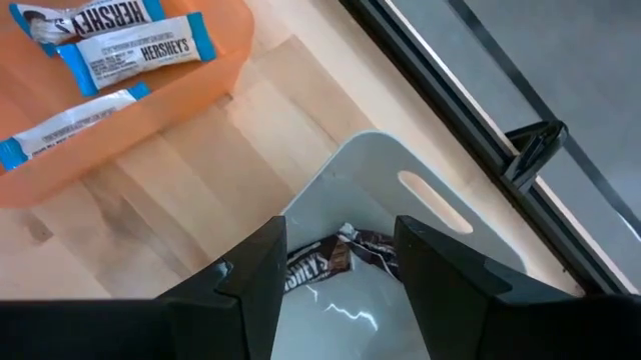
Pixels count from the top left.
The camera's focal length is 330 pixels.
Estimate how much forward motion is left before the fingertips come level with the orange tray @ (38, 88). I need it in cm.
12.1

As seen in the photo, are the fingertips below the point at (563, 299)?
no

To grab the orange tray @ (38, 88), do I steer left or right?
left

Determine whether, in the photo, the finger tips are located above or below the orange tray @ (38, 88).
below

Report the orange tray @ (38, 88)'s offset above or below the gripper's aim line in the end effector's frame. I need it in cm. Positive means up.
3.6

